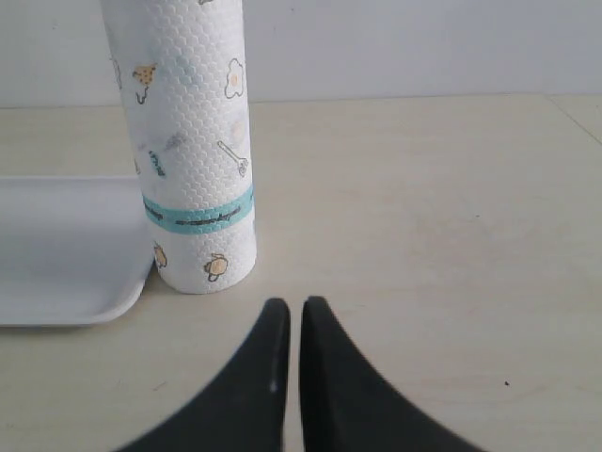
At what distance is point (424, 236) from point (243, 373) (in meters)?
0.365

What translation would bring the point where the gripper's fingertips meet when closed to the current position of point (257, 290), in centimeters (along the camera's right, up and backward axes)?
(-3.3, -3.5, -25.2)

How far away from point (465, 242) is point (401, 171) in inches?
5.10

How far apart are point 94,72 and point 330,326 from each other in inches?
26.05

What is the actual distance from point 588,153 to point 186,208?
1.550 ft

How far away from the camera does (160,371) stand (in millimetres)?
312

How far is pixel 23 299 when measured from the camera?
0.368 meters

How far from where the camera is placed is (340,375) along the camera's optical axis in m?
0.080

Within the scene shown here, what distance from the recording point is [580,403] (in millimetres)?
288

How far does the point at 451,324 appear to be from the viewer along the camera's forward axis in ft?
1.117

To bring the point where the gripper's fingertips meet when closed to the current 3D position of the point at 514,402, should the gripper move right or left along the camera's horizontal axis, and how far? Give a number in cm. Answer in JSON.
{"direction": "right", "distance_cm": 13.3}

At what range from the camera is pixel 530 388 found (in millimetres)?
297

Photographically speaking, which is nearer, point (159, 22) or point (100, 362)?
point (159, 22)

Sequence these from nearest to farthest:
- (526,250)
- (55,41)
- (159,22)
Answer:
(159,22) < (526,250) < (55,41)

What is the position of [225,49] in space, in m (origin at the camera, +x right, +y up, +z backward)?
(-0.044, 0.094, -0.278)

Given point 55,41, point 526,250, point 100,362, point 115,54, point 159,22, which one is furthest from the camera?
point 55,41

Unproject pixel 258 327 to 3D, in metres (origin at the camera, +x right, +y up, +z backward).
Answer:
(-0.009, -0.025, -0.096)

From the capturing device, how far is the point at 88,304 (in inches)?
14.28

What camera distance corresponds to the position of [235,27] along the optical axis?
0.920 feet

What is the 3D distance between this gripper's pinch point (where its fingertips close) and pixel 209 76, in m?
0.199

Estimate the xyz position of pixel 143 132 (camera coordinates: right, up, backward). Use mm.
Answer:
(-99, 47, -296)

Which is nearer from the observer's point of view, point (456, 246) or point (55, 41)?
point (456, 246)

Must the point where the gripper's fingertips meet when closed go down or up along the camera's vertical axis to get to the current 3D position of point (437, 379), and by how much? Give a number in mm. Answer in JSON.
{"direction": "down", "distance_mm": 80}

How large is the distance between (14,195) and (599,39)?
75.6 centimetres

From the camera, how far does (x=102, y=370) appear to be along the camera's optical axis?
0.314 meters

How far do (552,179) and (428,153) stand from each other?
0.435 feet

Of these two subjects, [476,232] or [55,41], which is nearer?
[476,232]
